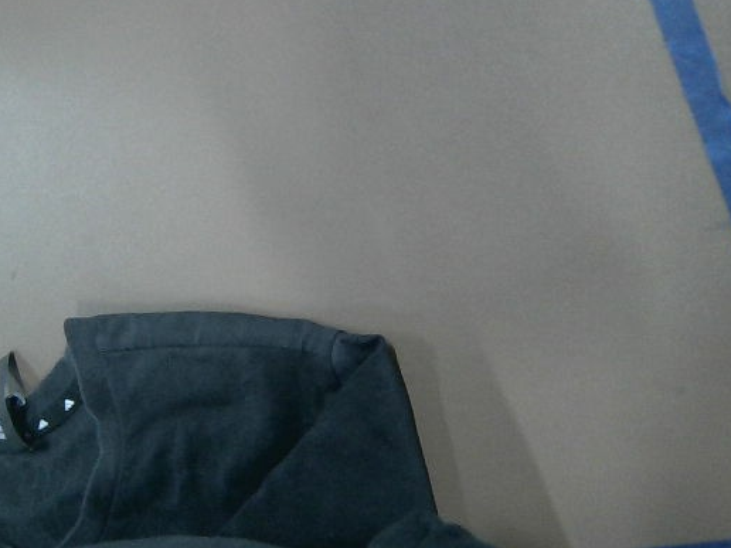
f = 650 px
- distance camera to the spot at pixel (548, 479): 8.9 in
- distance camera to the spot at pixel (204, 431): 11.3 in
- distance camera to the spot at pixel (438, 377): 9.4 in
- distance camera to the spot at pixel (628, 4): 7.8 in
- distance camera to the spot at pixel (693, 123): 7.7 in
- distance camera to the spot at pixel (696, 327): 7.9 in
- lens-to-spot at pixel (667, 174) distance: 7.9 in
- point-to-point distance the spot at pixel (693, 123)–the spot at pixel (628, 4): 1.6 in
